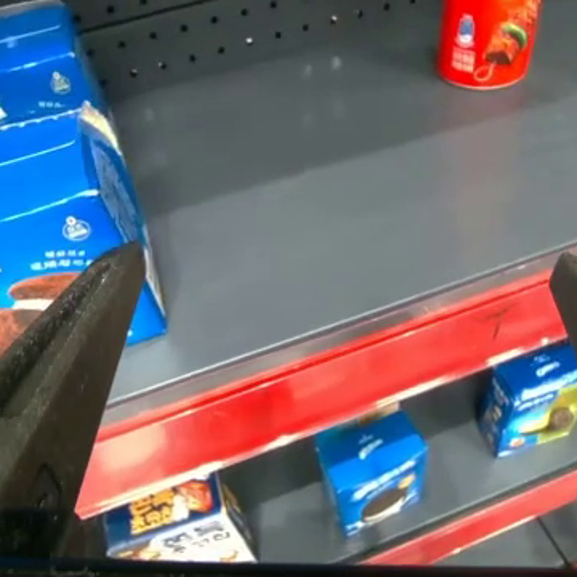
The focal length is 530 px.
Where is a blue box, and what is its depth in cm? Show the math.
Location: (372, 454)
Opposite edges: (328, 486), (425, 453)
Size in the image = sqrt((425 - 328)**2 + (486 - 453)**2) = 102 px
True size ~ 9.7 cm
Depth = focal length * true size / size in the image = 530 * 9.7 / 102 = 50.4 cm
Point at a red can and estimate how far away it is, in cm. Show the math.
Location: (489, 26)
Opposite edges: (441, 44), (532, 44)
Size in the image = 532 - 441 = 91 px
True size ~ 6.1 cm
Depth = focal length * true size / size in the image = 530 * 6.1 / 91 = 35.5 cm
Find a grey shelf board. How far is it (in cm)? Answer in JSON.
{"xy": [350, 185], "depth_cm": 32.3}
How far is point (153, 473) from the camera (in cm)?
25.4
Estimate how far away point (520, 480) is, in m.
0.606
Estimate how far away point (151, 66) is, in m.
0.419
